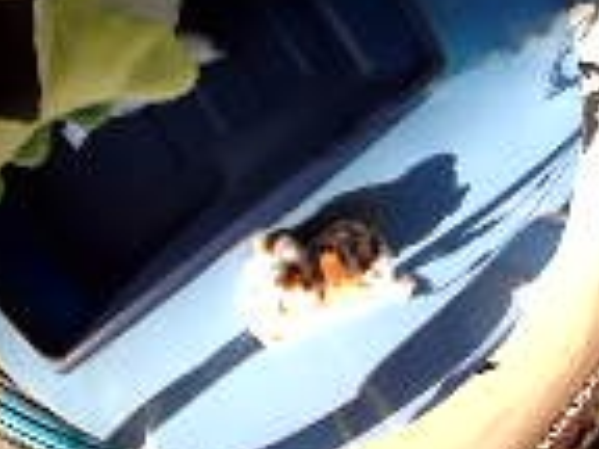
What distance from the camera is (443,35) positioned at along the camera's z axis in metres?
0.314

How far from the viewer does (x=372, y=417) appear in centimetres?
45.6

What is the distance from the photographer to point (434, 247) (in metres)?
0.396

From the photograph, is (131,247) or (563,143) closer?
(131,247)

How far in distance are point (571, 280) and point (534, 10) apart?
8.900 ft

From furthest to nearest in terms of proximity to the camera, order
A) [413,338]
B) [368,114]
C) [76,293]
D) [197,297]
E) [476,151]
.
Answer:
1. [413,338]
2. [476,151]
3. [197,297]
4. [76,293]
5. [368,114]

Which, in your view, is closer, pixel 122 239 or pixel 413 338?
pixel 122 239

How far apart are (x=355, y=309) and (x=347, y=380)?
190 mm

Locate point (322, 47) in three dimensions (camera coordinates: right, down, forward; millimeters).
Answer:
(20, -169, 272)

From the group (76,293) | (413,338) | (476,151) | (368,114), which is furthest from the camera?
(413,338)

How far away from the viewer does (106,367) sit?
30.7cm

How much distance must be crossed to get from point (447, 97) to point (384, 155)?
0.388 ft

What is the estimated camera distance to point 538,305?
1.968m

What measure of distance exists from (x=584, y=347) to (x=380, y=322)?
4.068 m

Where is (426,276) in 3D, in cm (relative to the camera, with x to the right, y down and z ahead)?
(16.4, 7.4, 40.4)

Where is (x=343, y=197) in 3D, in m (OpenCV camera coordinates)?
(0.046, -0.027, 0.333)

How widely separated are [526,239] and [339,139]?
457 millimetres

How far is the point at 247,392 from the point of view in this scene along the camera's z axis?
36.8cm

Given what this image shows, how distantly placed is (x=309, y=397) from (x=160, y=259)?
27.5cm

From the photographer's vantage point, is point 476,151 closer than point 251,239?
No

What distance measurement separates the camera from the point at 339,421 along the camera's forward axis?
434 millimetres

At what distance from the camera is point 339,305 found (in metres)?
0.273

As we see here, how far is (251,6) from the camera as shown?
24.2cm
